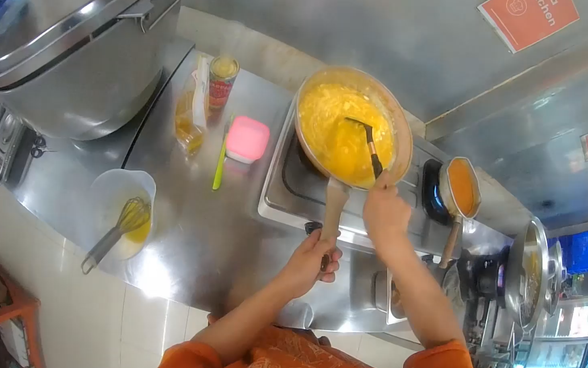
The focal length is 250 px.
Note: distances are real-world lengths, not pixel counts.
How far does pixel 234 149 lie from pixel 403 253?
45.2 cm

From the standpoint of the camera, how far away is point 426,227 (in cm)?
66.7

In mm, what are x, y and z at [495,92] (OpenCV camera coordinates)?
(712, -330, 622)

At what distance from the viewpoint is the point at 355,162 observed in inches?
21.91

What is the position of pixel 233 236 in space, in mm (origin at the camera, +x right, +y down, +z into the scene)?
(-166, 140, 646)

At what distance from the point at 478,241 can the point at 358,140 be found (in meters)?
0.936

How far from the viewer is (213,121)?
0.693 metres

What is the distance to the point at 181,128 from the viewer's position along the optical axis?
1.621 feet

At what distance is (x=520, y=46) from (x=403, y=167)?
543mm

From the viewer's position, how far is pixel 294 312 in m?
0.615

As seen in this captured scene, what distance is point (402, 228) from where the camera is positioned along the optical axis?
34.9 centimetres

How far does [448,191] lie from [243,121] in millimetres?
598

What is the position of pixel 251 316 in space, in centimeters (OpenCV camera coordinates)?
(-7.1, 20.7, 34.6)

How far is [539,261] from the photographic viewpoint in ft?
2.417

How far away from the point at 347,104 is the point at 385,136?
128 mm

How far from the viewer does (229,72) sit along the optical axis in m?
0.520

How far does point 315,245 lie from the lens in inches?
15.22
